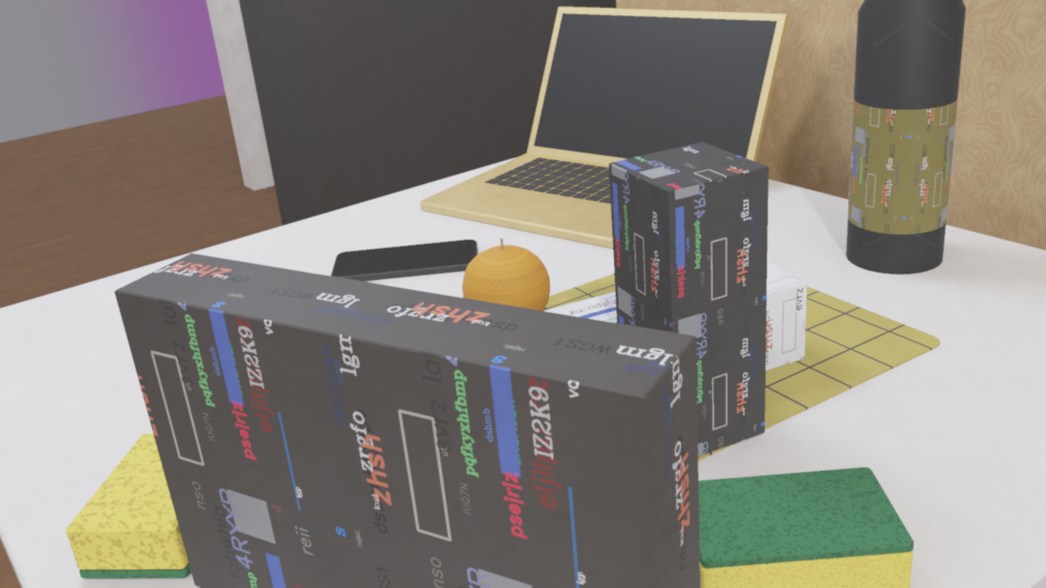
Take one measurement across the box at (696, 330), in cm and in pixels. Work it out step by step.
Actual size: about 20.9 cm
Edge pixels: (687, 145), (703, 454)
Size in pixels = sqrt((703 - 687)^2 + (454 - 145)^2) = 309 px
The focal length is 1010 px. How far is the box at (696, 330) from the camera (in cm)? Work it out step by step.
Distance = focal length * actual size / size in pixels = 1010 * 20.9 / 309 = 68.3 cm
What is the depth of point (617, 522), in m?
0.418
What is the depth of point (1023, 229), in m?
1.036
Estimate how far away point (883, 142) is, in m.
0.894
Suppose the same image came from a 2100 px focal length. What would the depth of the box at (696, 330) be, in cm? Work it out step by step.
Distance = focal length * actual size / size in pixels = 2100 * 20.9 / 309 = 142.0 cm
